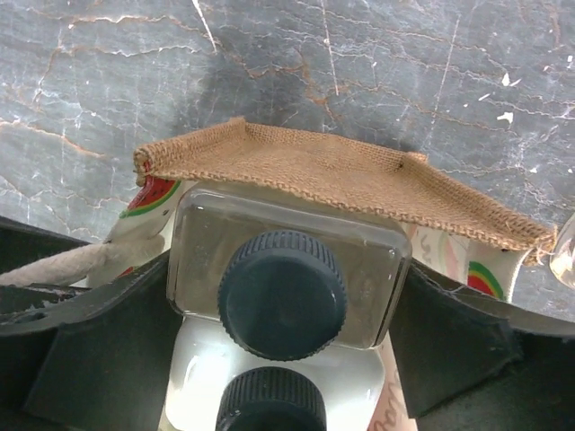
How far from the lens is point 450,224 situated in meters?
0.115

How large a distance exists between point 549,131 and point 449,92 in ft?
0.258

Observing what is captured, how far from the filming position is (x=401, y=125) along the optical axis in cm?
25.1

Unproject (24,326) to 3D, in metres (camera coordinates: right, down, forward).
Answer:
(-0.051, 0.021, 0.068)

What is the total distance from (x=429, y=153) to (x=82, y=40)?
25.9 cm

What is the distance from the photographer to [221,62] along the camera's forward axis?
0.243 metres

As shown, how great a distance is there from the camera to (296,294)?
0.289 ft

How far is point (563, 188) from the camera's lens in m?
0.259

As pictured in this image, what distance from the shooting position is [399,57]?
0.239 m

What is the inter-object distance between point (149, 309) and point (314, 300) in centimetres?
5.2

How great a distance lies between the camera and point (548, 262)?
27.6cm

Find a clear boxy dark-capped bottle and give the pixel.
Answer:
(283, 292)

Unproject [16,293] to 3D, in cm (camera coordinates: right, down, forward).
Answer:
(-7.1, 2.0, 9.1)

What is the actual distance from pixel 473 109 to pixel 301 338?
228 mm

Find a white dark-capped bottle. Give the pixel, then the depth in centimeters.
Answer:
(269, 404), 9.7 centimeters

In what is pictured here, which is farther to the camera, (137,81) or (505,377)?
(137,81)

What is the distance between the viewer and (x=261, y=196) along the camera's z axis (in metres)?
0.112

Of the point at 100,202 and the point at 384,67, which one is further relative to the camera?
the point at 100,202

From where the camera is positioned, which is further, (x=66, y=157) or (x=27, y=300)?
(x=66, y=157)
